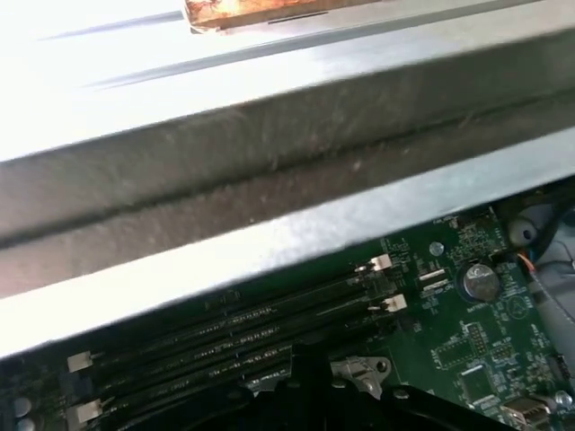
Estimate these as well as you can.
Estimate the distance between the camera and the surface at (198, 137). A rough figure will do.
approximately 37 mm
How much greater is the camera distance to the surface at (290, 68) than to the surface at (436, 330)? A rough figure will do.
approximately 48 mm
Tell me the distance from the viewpoint to the surface at (30, 105). A rough figure will do.
approximately 211 mm
Out of the surface at (318, 318) and the surface at (196, 414), which is closer in?
the surface at (196, 414)
How far does the camera sit from the surface at (537, 367)? A rough figure will do.
approximately 188 mm
What is the Euclidean distance between the surface at (290, 68) and the surface at (537, 367)? A rough figure will do.
approximately 228 mm
If you measured straight from the surface at (196, 414) to the surface at (30, 105) with a ruler, what would you get? A rough figure will do.
approximately 214 mm
